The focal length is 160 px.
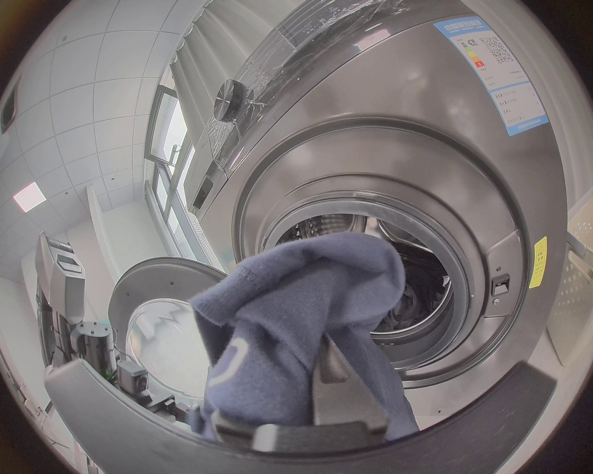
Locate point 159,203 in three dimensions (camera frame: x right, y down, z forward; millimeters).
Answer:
(-2539, -616, 2378)

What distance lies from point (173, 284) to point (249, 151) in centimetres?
29.4

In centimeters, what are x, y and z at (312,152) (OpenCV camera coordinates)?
(1.6, -8.6, 15.3)

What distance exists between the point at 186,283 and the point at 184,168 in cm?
199.0

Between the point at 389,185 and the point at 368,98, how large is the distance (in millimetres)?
78

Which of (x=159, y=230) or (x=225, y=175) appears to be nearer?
(x=225, y=175)

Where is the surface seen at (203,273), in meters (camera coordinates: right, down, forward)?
(-0.187, 0.075, 0.292)

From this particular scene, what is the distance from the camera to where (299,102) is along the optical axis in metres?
0.130

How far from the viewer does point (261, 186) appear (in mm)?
210

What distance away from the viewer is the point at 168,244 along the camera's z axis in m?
2.345

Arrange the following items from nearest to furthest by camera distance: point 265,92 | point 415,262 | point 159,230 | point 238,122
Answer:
point 265,92, point 238,122, point 415,262, point 159,230

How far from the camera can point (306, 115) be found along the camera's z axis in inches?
5.26

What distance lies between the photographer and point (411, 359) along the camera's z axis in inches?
7.15

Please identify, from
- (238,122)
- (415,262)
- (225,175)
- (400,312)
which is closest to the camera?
(238,122)

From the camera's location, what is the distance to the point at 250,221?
0.255m

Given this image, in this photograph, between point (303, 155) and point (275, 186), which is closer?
point (303, 155)

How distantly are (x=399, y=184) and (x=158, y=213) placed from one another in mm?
3412

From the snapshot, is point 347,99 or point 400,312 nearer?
point 347,99

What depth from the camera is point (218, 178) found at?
0.245 m

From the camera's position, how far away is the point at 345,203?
0.154m

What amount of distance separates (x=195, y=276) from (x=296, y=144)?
298 millimetres

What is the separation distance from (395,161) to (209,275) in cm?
34.8

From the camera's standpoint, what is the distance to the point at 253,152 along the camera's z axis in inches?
7.31
